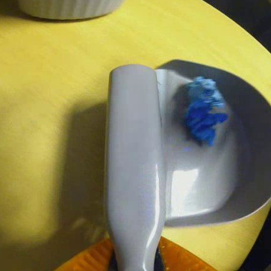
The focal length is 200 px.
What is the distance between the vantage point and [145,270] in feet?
0.257

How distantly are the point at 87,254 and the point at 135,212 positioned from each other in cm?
4.8

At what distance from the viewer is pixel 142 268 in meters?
0.079

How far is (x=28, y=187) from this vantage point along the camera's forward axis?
150mm

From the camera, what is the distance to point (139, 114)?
0.107 meters

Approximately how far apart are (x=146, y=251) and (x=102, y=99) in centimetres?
16.7

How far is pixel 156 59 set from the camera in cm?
24.5

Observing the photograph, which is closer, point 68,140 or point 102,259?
point 102,259

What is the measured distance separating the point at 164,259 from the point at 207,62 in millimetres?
310

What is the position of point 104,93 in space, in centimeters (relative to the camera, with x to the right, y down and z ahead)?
(-3.4, -5.2, 20.3)

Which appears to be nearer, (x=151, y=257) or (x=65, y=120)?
(x=151, y=257)

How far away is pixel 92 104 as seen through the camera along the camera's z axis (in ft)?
0.638

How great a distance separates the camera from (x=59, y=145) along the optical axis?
172mm

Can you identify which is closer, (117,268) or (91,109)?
(117,268)

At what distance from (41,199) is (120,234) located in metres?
0.102

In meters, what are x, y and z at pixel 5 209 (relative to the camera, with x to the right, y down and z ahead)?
(-0.121, 0.075, 0.135)

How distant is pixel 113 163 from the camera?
3.88 inches

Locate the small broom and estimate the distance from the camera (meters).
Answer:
(133, 159), 0.099 meters
